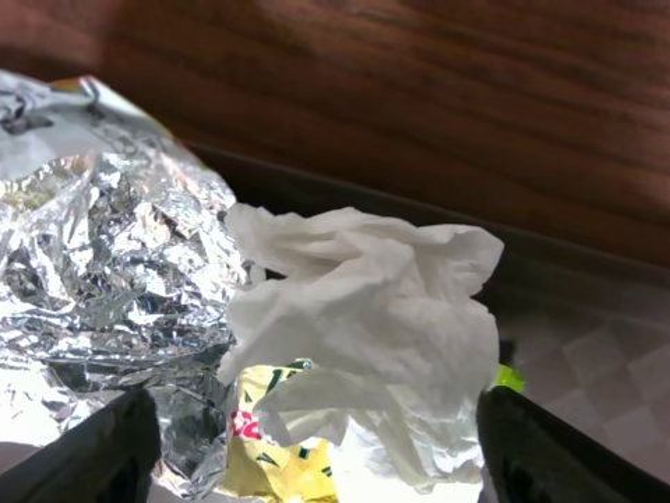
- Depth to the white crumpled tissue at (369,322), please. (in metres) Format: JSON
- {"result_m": 0.084}
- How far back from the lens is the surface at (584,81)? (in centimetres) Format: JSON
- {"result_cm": 10.9}
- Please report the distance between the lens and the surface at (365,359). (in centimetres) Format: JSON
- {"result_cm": 8.4}
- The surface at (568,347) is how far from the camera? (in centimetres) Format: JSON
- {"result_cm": 12.0}
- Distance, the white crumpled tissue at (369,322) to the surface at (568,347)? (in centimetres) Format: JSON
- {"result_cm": 6.6}
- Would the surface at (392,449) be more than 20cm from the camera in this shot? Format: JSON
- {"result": false}
